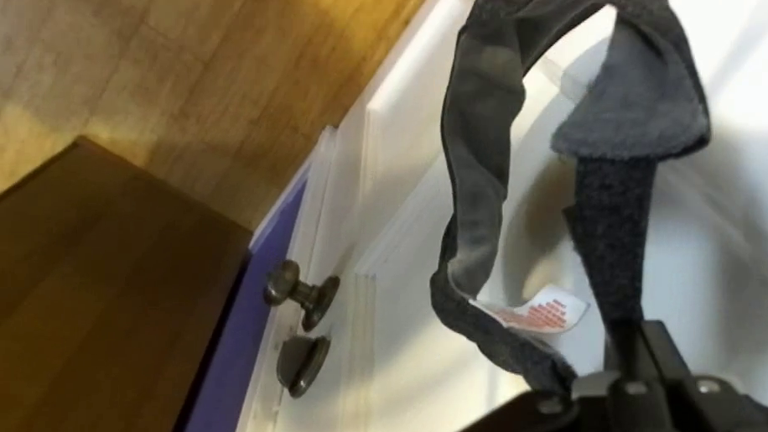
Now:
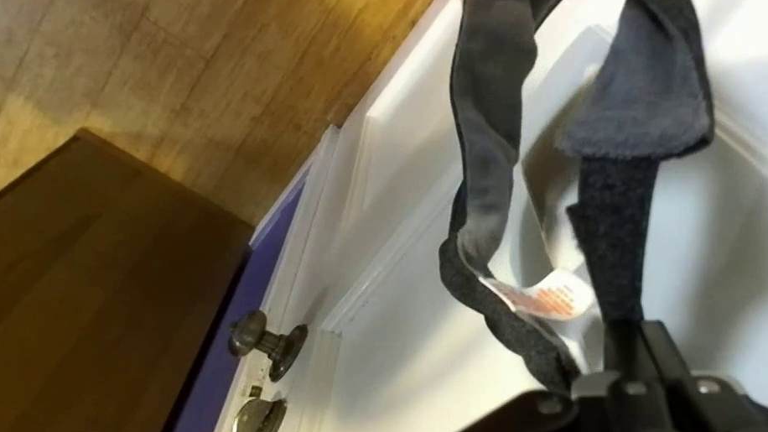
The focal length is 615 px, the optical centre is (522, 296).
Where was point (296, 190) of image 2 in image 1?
[296, 190]
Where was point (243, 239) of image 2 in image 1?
[242, 243]
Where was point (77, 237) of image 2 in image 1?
[82, 235]
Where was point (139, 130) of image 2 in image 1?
[137, 136]
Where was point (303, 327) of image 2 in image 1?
[334, 278]
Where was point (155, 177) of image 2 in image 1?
[154, 182]
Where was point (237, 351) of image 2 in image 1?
[272, 300]
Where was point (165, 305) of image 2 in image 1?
[172, 300]
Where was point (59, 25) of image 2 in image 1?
[57, 33]
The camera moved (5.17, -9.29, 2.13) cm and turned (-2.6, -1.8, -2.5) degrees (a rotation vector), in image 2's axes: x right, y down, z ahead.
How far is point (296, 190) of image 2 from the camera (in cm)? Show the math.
Same point in image 1: (296, 190)
Lens distortion: small
Without the rotation = (296, 190) rotated by (2.6, 1.8, 2.5) degrees = (321, 153)
Disparity in y = 153 - 190 = -37 px
Pixels from centre = 153 - 296 = -143 px
Depth = (focal length * move down - pixels from centre * move ahead) / disparity = (615 * (-9.29) - (-143) * 2.13) / (-37) = (-5713.35 - (-304.59)) / (-37) = -5408.76 / (-37) = 146.2 cm
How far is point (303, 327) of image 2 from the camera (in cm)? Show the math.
Same point in image 1: (334, 278)
Lens distortion: small
Without the rotation = (334, 278) rotated by (2.6, 1.8, 2.5) degrees = (356, 243)
Disparity in y = 243 - 327 = -84 px
Pixels from centre = 243 - 296 = -53 px
Depth = (focal length * move down - pixels from centre * move ahead) / disparity = (615 * (-9.29) - (-53) * 2.13) / (-84) = (-5713.35 - (-112.89)) / (-84) = -5600.46 / (-84) = 66.7 cm
